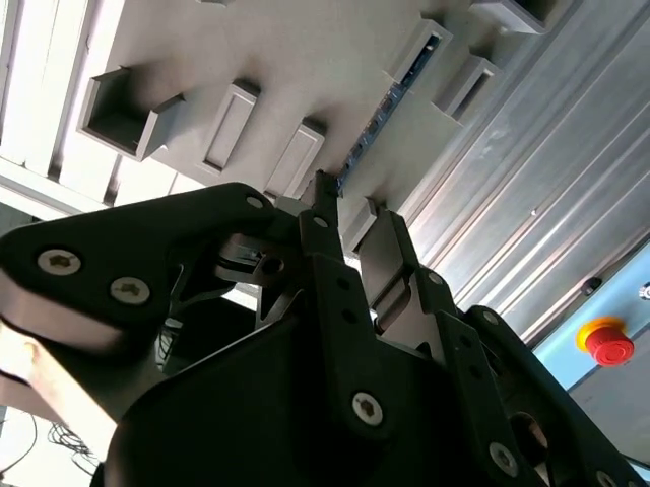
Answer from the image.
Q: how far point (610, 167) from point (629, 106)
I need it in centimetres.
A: around 4.2 centimetres
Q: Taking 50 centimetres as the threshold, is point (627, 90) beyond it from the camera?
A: no
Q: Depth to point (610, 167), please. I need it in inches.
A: around 11.0 inches
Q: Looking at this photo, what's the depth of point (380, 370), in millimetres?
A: around 75 millimetres
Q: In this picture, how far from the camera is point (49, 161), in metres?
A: around 0.278 metres
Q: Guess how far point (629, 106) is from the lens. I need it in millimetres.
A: around 257 millimetres
